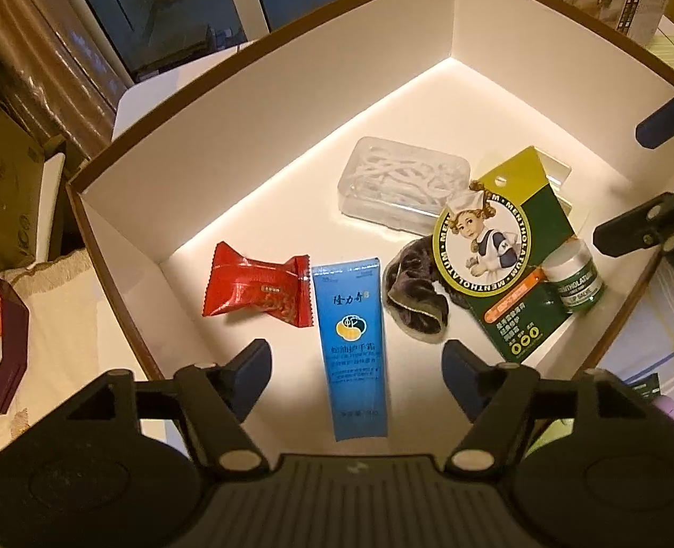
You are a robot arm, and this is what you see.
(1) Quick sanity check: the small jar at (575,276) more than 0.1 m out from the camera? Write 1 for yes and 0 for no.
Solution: 1
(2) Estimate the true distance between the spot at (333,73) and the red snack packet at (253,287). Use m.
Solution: 0.161 m
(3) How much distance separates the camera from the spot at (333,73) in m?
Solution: 0.261 m
